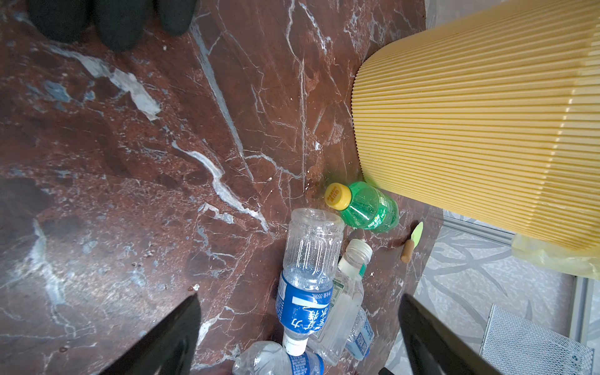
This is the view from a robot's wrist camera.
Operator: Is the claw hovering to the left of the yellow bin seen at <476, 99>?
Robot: yep
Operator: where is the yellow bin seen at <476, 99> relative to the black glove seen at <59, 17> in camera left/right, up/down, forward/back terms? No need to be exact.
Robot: right 11 inches; down 0 inches; forward 4 inches
